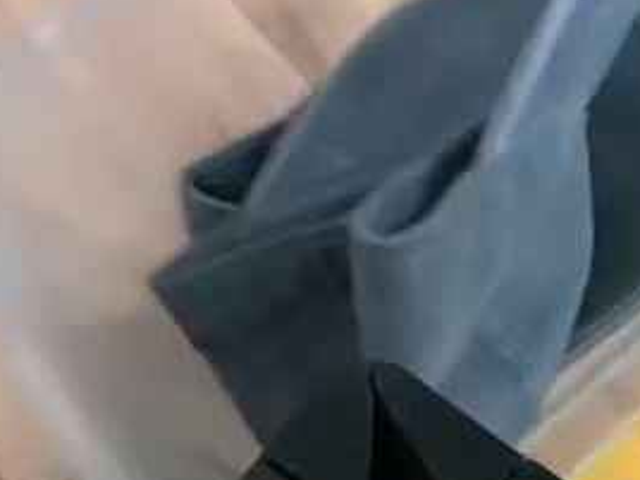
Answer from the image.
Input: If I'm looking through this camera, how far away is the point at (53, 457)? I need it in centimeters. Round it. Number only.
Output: 34
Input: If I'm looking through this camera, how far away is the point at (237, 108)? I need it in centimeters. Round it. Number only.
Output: 38
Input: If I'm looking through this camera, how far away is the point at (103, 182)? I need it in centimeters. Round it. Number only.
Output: 37
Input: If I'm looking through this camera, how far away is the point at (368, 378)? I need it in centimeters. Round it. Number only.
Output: 10
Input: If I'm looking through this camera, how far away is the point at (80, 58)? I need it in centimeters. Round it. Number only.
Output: 40
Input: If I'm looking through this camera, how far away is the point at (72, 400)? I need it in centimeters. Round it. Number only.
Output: 34
